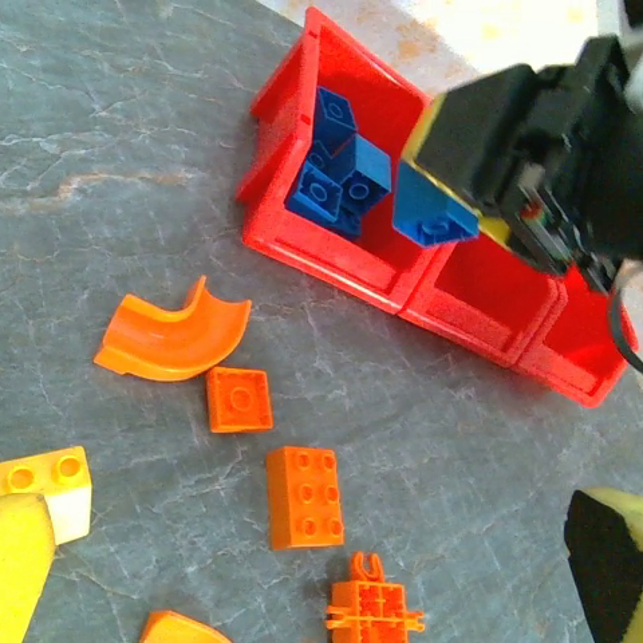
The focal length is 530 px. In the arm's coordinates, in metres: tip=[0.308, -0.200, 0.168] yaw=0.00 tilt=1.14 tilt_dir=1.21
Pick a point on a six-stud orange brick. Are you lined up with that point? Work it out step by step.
Six-stud orange brick: at (303, 496)
Spot straight below the gripper: (59, 590)
Gap right in the image: about 0.100 m
Gap up in the image: about 0.046 m
Image right, in the arm's axes = (cos(yaw), sin(yaw)) = (cos(0.00), sin(0.00)) = (1.000, 0.000)
Image up, in the arm's axes = (-sin(yaw), cos(yaw)) = (0.000, 1.000)
Move = gap right * image right + gap up * image up = 0.100 * (1.000, 0.000) + 0.046 * (0.000, 1.000) = (0.100, 0.046) m
Goal = tip + move = (0.308, -0.200) + (0.100, 0.046) = (0.408, -0.154) m
Length of the move = sqrt(0.100^2 + 0.046^2) = 0.110 m
Lined up (within 0.02 m)? 0.110 >= 0.02, so no
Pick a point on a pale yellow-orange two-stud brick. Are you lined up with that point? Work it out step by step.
Pale yellow-orange two-stud brick: at (44, 480)
Spot straight below the gripper: (59, 590)
Gap right in the image: about -0.021 m
Gap up in the image: about 0.032 m
Image right, in the arm's axes = (cos(yaw), sin(yaw)) = (cos(0.00), sin(0.00)) = (1.000, 0.000)
Image up, in the arm's axes = (-sin(yaw), cos(yaw)) = (0.000, 1.000)
Move = gap right * image right + gap up * image up = -0.021 * (1.000, 0.000) + 0.032 * (0.000, 1.000) = (-0.021, 0.032) m
Goal = tip + move = (0.308, -0.200) + (-0.021, 0.032) = (0.287, -0.168) m
Length of the move = sqrt((-0.021)^2 + 0.032^2) = 0.038 m
Lined up (within 0.02 m)? 0.038 >= 0.02, so no
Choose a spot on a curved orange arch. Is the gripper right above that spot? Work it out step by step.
Curved orange arch: at (169, 335)
Spot straight below the gripper: (59, 590)
Gap right in the image: about 0.022 m
Gap up in the image: about 0.114 m
Image right, in the arm's axes = (cos(yaw), sin(yaw)) = (cos(0.00), sin(0.00)) = (1.000, 0.000)
Image up, in the arm's axes = (-sin(yaw), cos(yaw)) = (0.000, 1.000)
Move = gap right * image right + gap up * image up = 0.022 * (1.000, 0.000) + 0.114 * (0.000, 1.000) = (0.022, 0.114) m
Goal = tip + move = (0.308, -0.200) + (0.022, 0.114) = (0.330, -0.086) m
Length of the move = sqrt(0.022^2 + 0.114^2) = 0.116 m
Lined up (within 0.02 m)? 0.116 >= 0.02, so no
